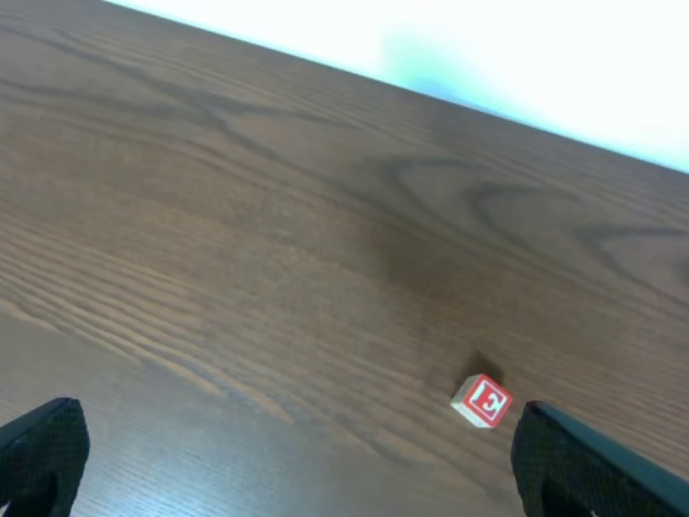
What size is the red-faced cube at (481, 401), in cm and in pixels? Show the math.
Physical size ≈ 3.5 cm
Opposite edges: (468, 419), (496, 384)
Size in the image = √((496 − 468)² + (419 − 384)²) = 45 px
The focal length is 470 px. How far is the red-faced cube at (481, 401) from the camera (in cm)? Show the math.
Depth = focal length × physical size ÷ size in the image = 470 × 3.5 ÷ 45 = 36.6 cm
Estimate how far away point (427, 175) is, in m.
0.460
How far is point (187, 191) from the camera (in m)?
0.451
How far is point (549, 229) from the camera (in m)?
0.442
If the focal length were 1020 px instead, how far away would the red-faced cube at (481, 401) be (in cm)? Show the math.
Depth = focal length × physical size ÷ size in the image = 1020 × 3.5 ÷ 45 = 79.3 cm
